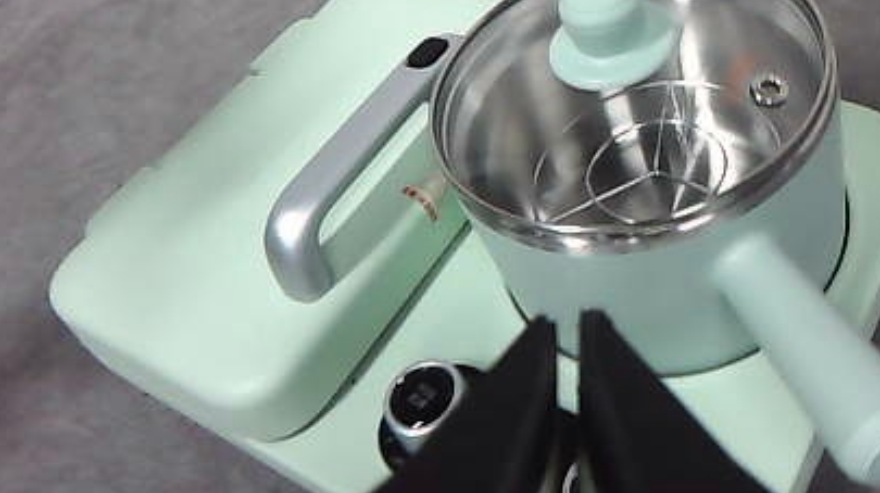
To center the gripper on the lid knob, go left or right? Right.
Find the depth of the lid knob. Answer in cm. Around 35.3 cm.
